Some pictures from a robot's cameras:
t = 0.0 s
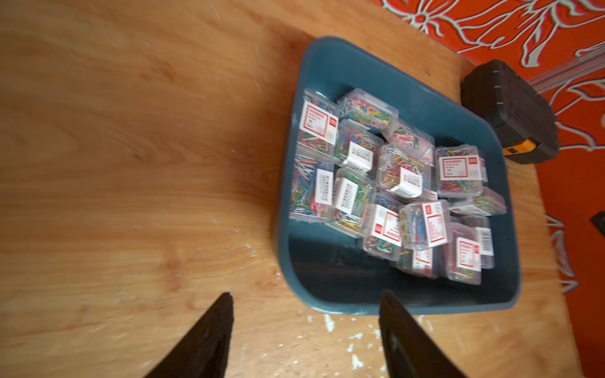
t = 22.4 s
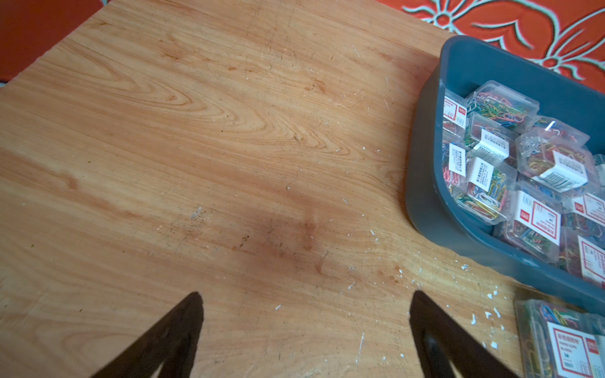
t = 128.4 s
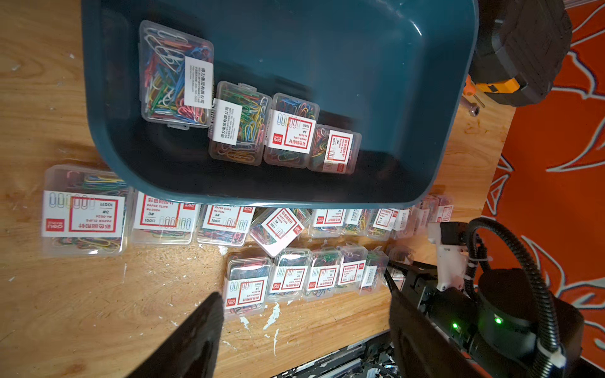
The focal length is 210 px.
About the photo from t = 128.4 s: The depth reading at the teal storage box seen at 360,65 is 0.27 m.
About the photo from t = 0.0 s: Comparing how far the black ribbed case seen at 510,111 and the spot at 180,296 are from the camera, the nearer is the spot at 180,296.
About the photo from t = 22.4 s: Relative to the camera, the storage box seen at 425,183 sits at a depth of 0.18 m.
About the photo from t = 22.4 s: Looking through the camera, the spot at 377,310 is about 0.18 m away.
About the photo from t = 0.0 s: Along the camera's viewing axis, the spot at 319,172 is 0.23 m out.
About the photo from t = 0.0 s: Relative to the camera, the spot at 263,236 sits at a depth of 0.22 m.
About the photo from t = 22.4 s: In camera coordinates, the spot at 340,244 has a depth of 0.20 m.
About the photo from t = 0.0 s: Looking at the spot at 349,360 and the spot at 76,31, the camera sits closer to the spot at 76,31.
